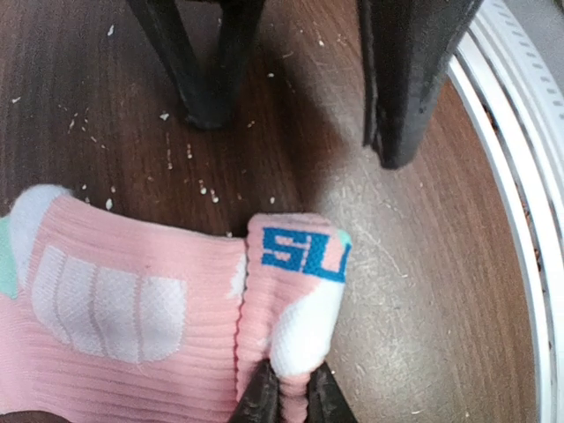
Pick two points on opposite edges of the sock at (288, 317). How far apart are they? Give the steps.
Real span ≈ 2.9 cm
Opposite edges: (241, 312), (335, 322)
Span in pixels = √((335 - 241)² + (322 - 312)²) = 95 px
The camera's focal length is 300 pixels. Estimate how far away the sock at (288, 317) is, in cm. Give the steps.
Distance from the camera = focal length × real span / span in pixels = 300 × 2.9 / 95 = 9.2 cm
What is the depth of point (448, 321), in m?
0.117
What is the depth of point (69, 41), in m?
0.120
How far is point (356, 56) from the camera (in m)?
0.136
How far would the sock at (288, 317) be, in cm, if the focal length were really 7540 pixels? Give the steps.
Distance from the camera = focal length × real span / span in pixels = 7540 × 2.9 / 95 = 230.2 cm
